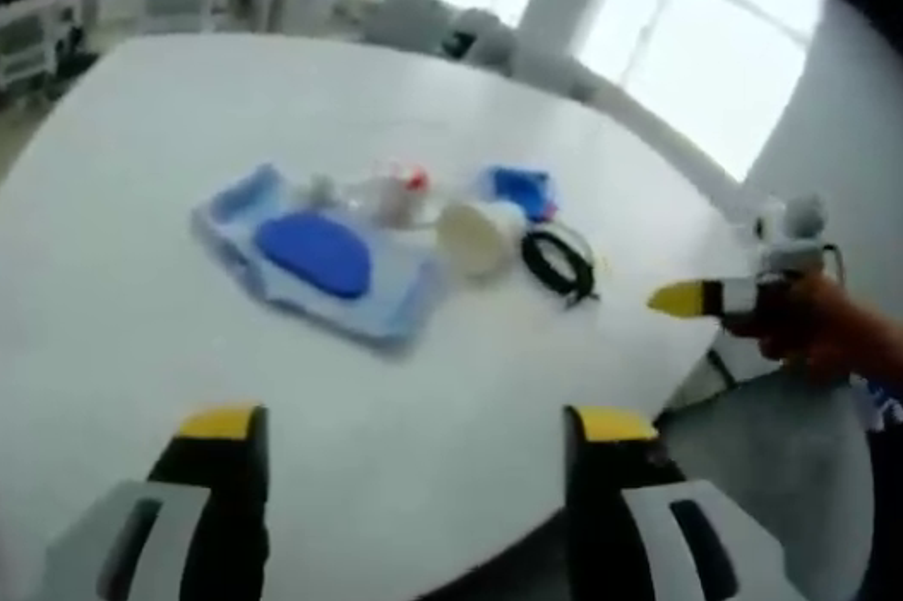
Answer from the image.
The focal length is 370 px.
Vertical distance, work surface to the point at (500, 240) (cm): 4.9
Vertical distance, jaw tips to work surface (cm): 10.6
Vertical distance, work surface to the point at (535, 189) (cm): 2.6
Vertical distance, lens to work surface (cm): 22.3
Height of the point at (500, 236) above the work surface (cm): 5.2
